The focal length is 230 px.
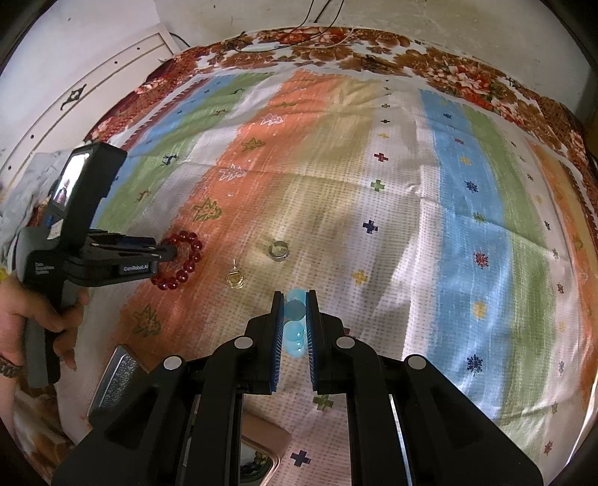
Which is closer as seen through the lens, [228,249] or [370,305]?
[370,305]

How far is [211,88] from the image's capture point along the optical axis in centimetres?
49.5

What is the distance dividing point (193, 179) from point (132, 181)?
0.487ft

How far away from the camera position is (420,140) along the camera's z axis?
0.30 m

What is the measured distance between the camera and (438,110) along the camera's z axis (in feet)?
1.19

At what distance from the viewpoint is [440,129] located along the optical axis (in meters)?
0.32

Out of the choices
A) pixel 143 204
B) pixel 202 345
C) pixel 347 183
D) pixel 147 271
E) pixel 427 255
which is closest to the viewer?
pixel 147 271

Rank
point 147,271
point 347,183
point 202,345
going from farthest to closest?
point 347,183
point 202,345
point 147,271

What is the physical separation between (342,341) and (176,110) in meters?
0.62

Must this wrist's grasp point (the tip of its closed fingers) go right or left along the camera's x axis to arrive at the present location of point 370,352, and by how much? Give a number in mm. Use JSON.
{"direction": "right", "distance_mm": 24}

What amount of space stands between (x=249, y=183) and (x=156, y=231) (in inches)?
5.41

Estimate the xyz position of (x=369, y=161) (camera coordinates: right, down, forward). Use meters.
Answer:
(0.093, -0.109, 0.277)

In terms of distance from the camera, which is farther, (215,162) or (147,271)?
(215,162)

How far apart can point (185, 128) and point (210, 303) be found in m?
0.38

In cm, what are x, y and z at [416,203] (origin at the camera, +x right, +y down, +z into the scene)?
(13.6, -4.7, 23.7)

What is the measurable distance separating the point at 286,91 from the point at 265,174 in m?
0.27

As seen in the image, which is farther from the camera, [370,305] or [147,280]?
[147,280]

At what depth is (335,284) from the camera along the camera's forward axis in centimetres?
20.7

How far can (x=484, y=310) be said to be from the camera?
0.17 m

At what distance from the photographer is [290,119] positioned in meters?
0.35

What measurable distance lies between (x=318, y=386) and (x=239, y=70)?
0.78 m

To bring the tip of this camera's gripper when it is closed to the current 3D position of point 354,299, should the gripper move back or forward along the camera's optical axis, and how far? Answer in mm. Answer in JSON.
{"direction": "forward", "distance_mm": 70}

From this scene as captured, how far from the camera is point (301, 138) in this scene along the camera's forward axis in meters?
0.32

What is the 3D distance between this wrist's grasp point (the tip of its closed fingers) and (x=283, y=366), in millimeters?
80

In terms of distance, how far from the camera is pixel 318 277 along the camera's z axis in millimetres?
212

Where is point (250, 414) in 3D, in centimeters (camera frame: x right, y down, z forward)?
(-4.0, 14.1, 15.1)

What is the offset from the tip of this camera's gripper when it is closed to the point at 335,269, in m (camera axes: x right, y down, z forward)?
(0.034, -0.014, 0.085)
